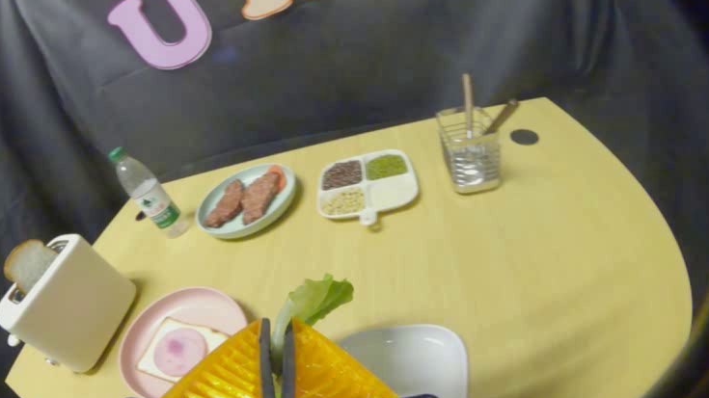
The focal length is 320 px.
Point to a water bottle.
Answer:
(149, 194)

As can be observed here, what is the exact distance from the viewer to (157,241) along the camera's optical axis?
56.7cm

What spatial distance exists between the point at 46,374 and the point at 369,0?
3.527 ft

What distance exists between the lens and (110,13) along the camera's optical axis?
51.9cm

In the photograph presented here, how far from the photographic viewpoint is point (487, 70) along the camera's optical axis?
2.057 feet

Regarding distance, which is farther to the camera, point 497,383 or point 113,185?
point 113,185

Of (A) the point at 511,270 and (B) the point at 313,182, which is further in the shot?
(B) the point at 313,182

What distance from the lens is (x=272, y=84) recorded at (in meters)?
0.711

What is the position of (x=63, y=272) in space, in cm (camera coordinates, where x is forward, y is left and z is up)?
(28.4, 38.8, -12.1)

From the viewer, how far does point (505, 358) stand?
0.246 meters

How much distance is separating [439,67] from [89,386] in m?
0.976

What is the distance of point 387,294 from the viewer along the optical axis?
355 millimetres

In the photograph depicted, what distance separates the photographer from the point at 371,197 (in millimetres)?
490

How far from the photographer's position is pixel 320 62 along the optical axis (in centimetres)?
67.3

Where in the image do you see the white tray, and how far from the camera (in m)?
[415, 359], 0.268 m

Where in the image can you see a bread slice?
(27, 263)

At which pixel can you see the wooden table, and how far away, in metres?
(525, 280), 0.315 metres

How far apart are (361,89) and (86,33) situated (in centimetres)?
82.3

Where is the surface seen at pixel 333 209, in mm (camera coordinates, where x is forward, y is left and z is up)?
(487, 32, -19)

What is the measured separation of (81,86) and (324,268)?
3.109 feet

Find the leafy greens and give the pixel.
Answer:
(316,299)

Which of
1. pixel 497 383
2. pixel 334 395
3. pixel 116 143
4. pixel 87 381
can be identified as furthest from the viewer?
pixel 116 143

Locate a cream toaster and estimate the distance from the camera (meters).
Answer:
[67, 303], 0.277 meters
